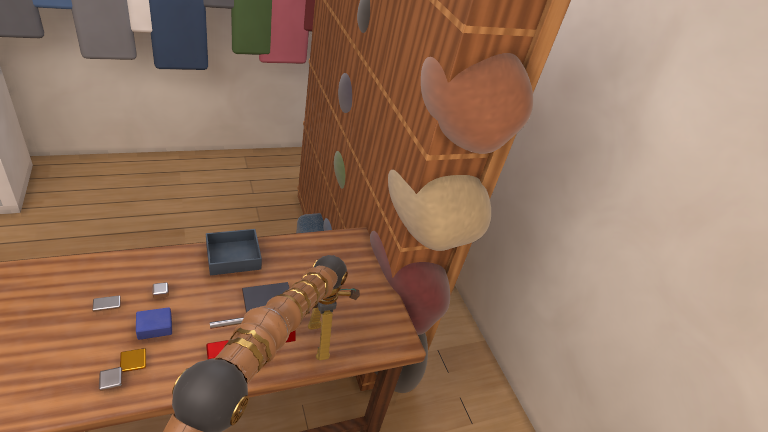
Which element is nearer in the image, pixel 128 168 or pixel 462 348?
pixel 462 348

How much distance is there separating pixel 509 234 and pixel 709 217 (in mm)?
1036

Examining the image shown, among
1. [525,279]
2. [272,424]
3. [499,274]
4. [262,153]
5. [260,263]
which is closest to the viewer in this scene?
[260,263]

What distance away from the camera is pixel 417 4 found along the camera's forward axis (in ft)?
4.979

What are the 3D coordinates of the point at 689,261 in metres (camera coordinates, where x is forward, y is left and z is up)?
(1.599, -0.967, -0.144)

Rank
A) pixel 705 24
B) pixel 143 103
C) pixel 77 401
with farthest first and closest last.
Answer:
1. pixel 143 103
2. pixel 705 24
3. pixel 77 401

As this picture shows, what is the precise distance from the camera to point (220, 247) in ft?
6.208

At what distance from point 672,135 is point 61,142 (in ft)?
11.212

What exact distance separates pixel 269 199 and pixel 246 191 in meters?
0.167

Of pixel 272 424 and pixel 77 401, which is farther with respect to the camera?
pixel 272 424

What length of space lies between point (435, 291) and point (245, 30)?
1847 millimetres

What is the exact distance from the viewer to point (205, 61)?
2.812 metres

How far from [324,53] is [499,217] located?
3.936 feet

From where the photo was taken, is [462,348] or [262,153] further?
[262,153]

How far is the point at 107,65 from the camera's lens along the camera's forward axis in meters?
3.028

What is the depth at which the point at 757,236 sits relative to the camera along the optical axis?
1401 mm

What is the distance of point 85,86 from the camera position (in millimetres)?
3067

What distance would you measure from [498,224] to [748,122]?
4.219 ft

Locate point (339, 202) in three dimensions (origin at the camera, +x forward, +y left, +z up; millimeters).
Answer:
(2479, 218, 66)

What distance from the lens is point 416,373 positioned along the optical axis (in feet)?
7.068

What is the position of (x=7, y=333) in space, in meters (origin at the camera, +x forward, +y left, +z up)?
(1.494, 1.112, -0.347)

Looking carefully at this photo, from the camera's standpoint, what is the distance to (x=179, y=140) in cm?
350.6

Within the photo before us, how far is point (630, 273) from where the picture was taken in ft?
5.971
